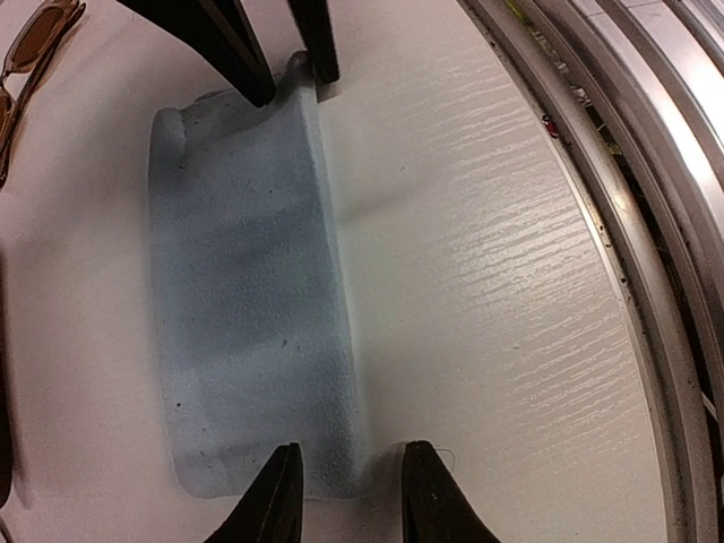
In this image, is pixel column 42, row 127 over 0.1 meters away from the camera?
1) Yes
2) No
1) Yes
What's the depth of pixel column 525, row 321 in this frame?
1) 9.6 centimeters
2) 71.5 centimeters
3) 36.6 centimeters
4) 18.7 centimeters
1) 9.6 centimeters
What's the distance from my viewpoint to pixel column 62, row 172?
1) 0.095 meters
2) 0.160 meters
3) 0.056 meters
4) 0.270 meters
2) 0.160 meters
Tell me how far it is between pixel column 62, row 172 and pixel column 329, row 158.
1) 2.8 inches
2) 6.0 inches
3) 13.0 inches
2) 6.0 inches
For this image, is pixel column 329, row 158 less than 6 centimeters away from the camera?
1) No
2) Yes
1) No
